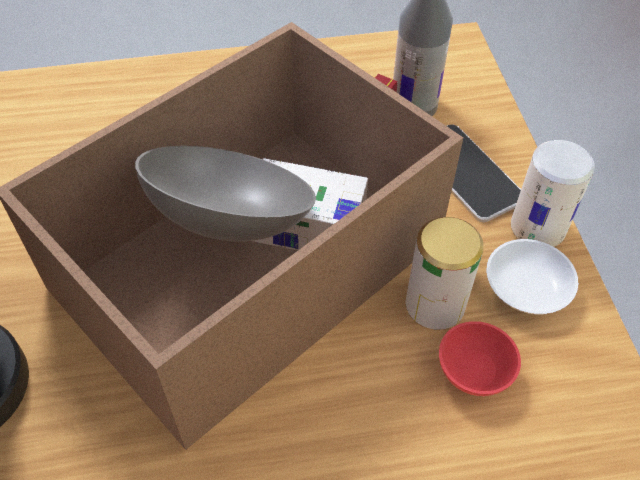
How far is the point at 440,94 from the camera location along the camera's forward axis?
3.407 ft

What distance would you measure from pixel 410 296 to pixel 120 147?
13.57 inches

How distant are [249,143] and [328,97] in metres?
0.122

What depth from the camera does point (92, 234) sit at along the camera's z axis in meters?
0.823

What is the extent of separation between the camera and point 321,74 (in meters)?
0.859

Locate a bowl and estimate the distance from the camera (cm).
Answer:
(532, 276), 84.6 cm

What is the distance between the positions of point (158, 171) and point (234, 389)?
0.246 metres

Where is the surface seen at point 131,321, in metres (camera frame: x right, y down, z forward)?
(-0.206, 0.089, 0.808)

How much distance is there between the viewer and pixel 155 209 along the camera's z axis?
875 mm

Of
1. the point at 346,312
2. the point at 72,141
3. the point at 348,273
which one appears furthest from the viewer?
the point at 72,141

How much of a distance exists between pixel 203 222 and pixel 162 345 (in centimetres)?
17.6

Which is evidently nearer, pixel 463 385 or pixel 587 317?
pixel 463 385

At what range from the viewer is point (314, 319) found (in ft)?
2.481

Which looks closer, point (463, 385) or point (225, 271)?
point (463, 385)

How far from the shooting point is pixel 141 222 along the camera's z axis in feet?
2.858

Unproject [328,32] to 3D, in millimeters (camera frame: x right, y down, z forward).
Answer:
(26, -647, 2301)

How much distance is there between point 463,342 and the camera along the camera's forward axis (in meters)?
0.787

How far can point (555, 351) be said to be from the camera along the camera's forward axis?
792 millimetres
